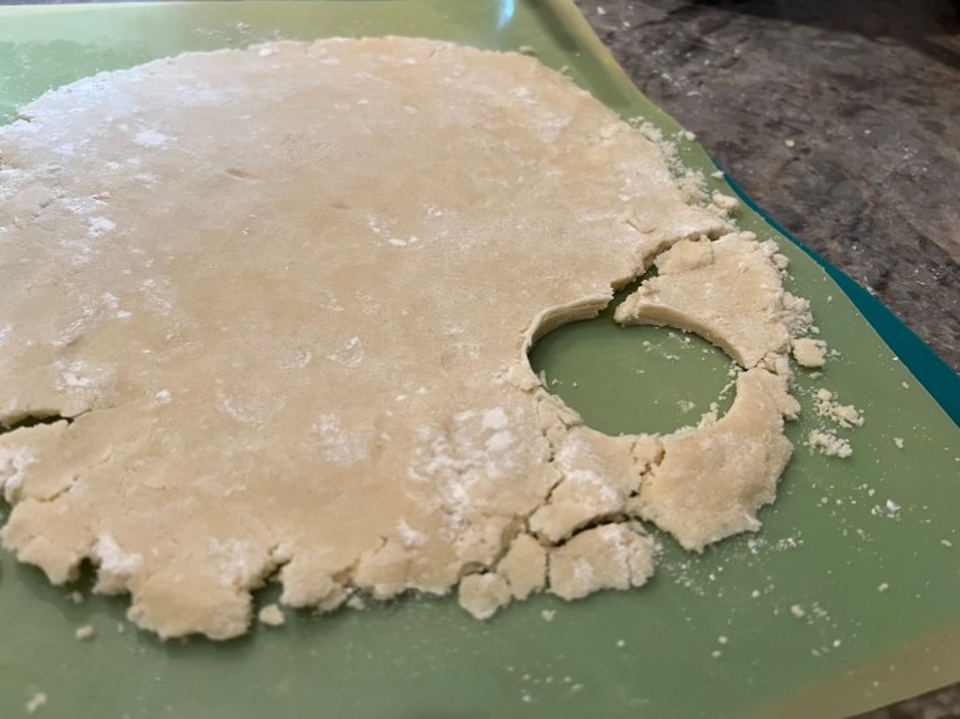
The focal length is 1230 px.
What's the actual width across the dough scrap located at (721, 298)?
[A] 6 mm
[B] 11 mm
[C] 20 mm
[D] 36 mm
[D]
longest dimension the dough crumb located at (601, 561)
29 mm
In terms of distance to the camera, which is greater: the dough crumb located at (601, 561) or the dough scrap located at (721, 298)?
[A] the dough scrap
[B] the dough crumb
[A]
